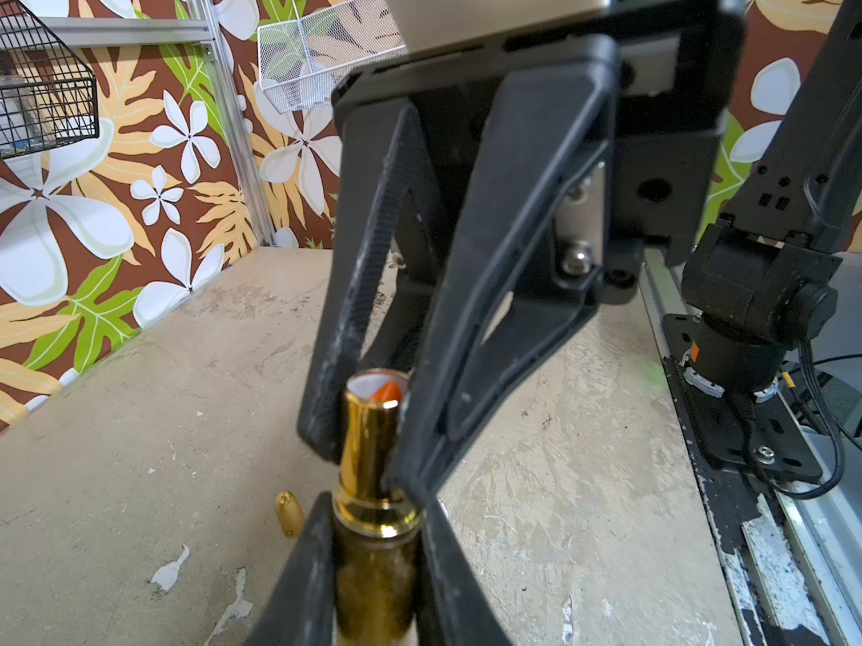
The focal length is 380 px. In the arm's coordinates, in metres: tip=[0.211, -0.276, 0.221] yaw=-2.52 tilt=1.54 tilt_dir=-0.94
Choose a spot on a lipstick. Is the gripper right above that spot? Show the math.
Lipstick: at (372, 435)
Going straight down, the gripper lands at: (380, 514)
Offset right in the picture ≈ 0.004 m
Offset up in the picture ≈ -0.009 m, after correcting for the viewing angle (in raw pixels, the point is above the landing spot)
Picture right, in the arm's axes = (cos(yaw), sin(yaw)) = (cos(-2.52), sin(-2.52)) = (-0.813, -0.582)
Picture up, in the arm's axes = (-sin(yaw), cos(yaw)) = (0.582, -0.813)
Move = offset right × picture right + offset up × picture up = 0.004 × (-0.813, -0.582) + (-0.009) × (0.582, -0.813) = (-0.008, 0.005) m
Goal = tip + move = (0.211, -0.276) + (-0.008, 0.005) = (0.203, -0.271) m
Distance to move = √((-0.008)² + 0.005²) = 0.009 m
Lined up (within 0.02 m)? 0.009 < 0.02, so yes
